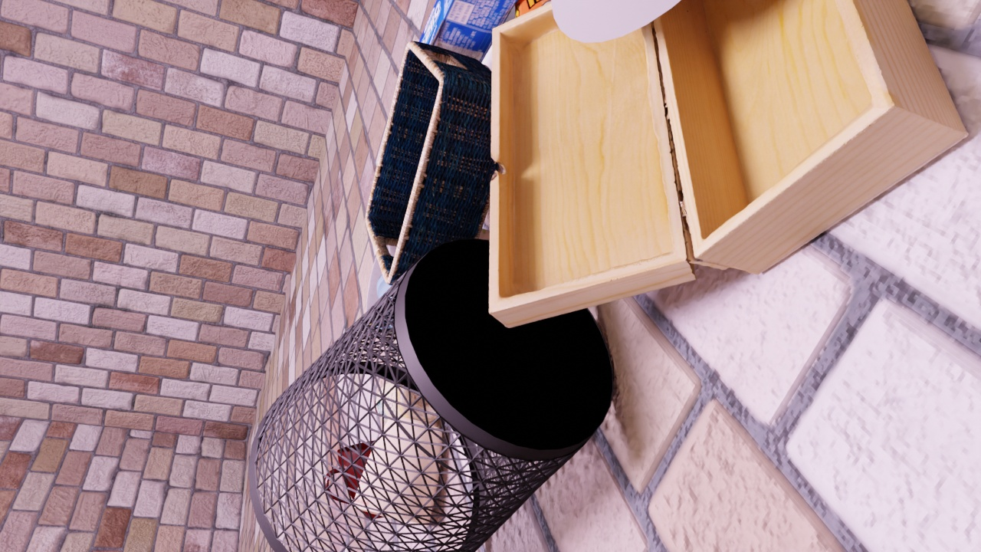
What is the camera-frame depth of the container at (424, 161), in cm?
63.1
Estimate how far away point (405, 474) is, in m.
0.748
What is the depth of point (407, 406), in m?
0.839
